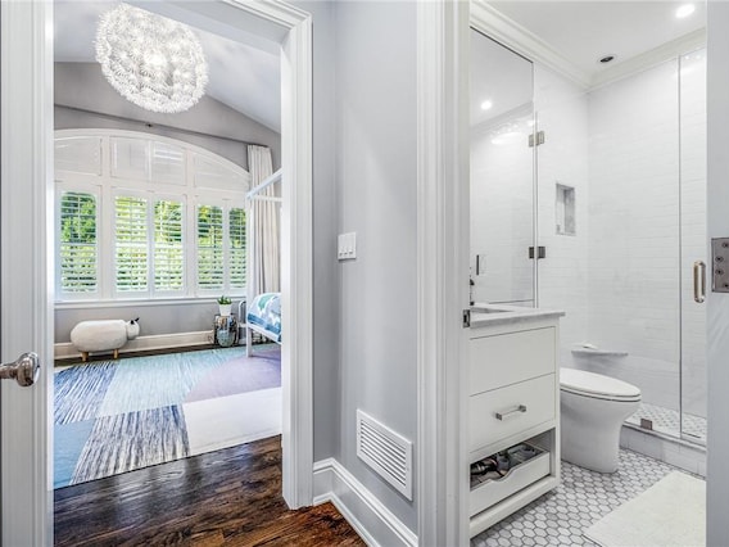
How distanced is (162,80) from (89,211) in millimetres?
2555

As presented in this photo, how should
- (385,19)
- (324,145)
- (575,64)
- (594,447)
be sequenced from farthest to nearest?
(575,64)
(594,447)
(324,145)
(385,19)

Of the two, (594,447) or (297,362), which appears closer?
(297,362)

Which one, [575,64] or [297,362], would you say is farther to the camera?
[575,64]

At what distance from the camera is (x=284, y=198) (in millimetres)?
1598

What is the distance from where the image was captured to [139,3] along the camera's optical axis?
4.81 ft

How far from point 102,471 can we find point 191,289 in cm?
358

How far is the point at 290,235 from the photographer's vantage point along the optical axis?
155cm

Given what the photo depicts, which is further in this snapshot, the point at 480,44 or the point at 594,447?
the point at 480,44

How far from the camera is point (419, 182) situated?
117cm

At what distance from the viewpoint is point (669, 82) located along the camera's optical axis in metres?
2.59

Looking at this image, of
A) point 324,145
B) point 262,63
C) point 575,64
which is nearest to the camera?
point 324,145

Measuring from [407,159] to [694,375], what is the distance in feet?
8.59

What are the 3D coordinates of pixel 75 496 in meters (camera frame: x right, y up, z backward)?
(-1.36, -1.05, -1.60)

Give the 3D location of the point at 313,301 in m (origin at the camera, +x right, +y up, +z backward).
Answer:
(-0.24, -0.13, -1.60)

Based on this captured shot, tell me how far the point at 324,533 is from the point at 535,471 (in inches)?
40.3

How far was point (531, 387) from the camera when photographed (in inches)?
63.6

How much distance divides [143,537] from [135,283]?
4.17m

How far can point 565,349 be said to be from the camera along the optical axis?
9.46 feet

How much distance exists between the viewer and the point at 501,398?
1486mm

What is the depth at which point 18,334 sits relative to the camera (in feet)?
3.33

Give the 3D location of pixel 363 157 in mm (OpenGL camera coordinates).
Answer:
(-5, 493, -1476)

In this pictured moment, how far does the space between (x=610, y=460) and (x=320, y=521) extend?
1594 millimetres
